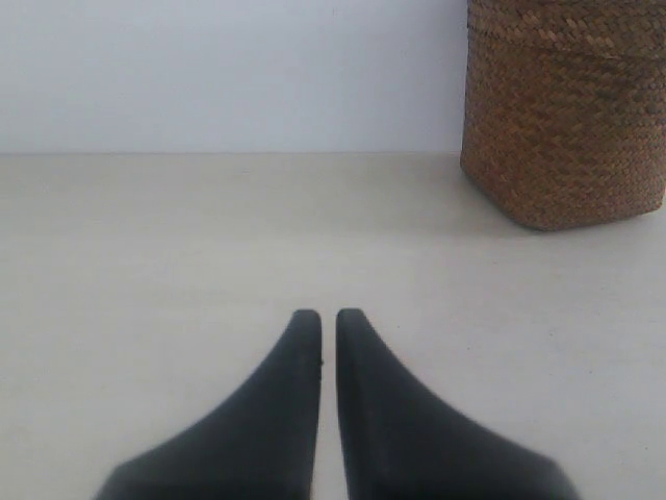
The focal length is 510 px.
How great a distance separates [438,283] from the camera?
44.6cm

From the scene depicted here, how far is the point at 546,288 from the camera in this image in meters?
0.442

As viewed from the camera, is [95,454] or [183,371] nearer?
[95,454]

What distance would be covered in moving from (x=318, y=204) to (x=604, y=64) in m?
0.298

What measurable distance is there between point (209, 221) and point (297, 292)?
0.154 metres

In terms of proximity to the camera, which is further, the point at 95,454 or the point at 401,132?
the point at 401,132

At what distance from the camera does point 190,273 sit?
459 mm

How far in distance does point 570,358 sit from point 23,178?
2.033ft

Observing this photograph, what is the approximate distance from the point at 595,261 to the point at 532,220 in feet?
0.228

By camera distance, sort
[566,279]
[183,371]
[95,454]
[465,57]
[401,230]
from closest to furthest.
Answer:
[95,454] < [183,371] < [566,279] < [401,230] < [465,57]

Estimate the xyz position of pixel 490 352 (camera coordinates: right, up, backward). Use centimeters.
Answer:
(11.7, -9.2, -37.7)

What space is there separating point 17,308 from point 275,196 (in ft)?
0.895

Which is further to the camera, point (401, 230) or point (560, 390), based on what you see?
point (401, 230)

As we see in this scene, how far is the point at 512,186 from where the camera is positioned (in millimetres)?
515

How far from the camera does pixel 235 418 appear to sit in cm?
7.6

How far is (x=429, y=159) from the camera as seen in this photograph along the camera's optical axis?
2.218 ft

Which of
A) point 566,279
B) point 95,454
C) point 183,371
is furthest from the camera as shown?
point 566,279

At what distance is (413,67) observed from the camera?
0.638 metres

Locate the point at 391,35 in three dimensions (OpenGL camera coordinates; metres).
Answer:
(0.073, 0.229, -0.617)

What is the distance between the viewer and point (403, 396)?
81mm

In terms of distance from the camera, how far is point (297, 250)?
0.490m

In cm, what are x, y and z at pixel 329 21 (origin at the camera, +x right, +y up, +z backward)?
(-0.2, 24.2, -60.7)

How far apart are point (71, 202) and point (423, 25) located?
1.481 feet
